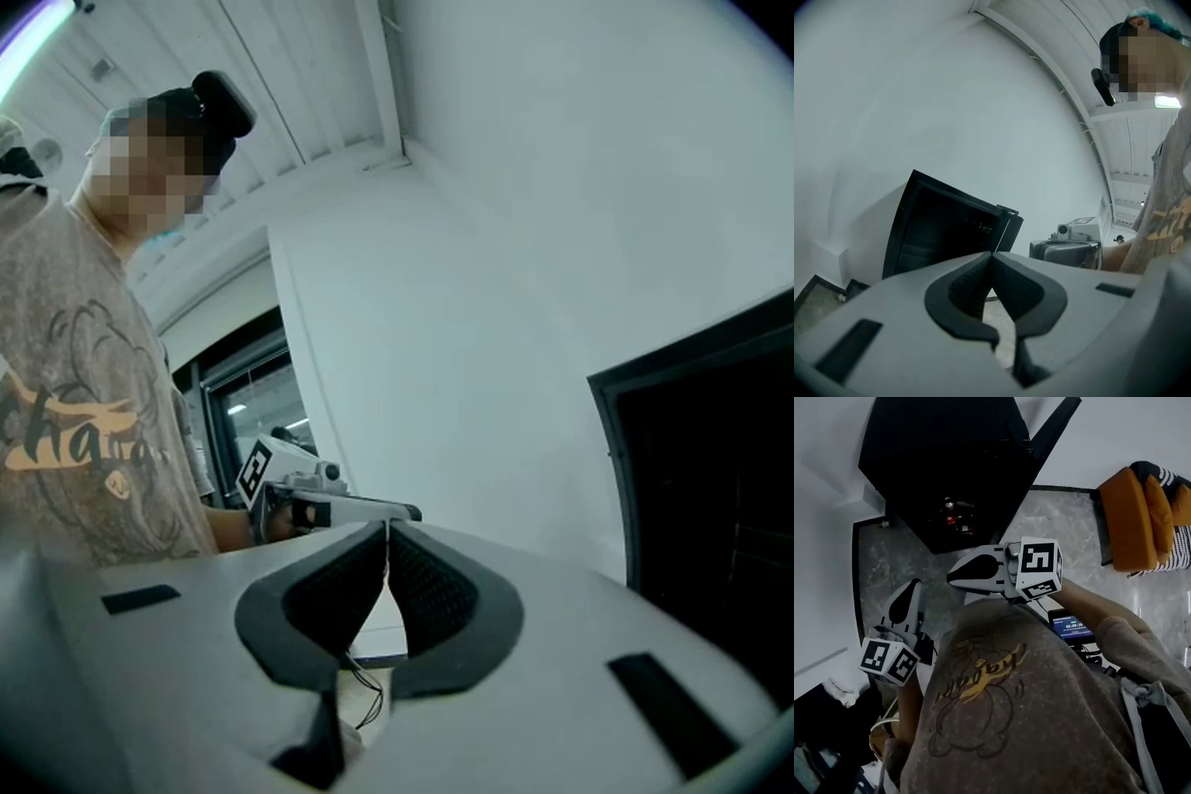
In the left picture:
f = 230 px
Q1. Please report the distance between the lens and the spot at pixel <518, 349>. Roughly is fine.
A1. Around 87 centimeters.

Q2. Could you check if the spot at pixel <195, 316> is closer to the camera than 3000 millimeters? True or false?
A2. true

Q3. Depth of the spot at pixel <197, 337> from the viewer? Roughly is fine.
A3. About 142 centimeters from the camera.

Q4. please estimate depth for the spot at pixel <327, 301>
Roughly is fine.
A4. Roughly 103 centimeters from the viewpoint.

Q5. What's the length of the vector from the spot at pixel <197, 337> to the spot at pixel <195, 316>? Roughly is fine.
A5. My estimate is 19 centimeters.

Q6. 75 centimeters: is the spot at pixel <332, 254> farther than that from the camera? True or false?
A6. true

